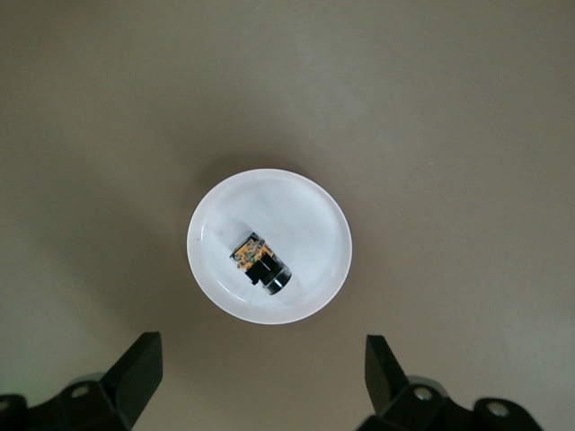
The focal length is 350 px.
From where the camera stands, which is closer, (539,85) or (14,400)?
(14,400)

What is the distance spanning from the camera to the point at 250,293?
415mm

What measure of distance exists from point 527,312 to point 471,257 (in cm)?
10.4

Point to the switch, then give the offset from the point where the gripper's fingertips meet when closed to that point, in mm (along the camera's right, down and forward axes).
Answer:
(263, 261), offset (-18, -11, 215)

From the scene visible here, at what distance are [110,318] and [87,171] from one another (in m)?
0.184

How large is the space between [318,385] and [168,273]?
0.785ft

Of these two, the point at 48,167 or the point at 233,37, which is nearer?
the point at 233,37

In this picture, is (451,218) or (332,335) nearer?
(451,218)

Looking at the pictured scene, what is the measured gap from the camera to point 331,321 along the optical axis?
42.6 cm

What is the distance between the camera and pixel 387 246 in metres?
0.399

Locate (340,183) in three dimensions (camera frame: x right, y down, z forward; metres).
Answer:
(0.056, -0.037, 0.384)

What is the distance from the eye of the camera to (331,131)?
370mm

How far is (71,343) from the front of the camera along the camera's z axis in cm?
44.6

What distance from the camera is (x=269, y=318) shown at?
16.20 inches

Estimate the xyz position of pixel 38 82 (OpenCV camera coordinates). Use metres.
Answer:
(-0.268, -0.144, 0.367)

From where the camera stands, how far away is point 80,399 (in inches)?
3.95

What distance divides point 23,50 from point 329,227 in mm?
372

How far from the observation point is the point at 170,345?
44.1cm
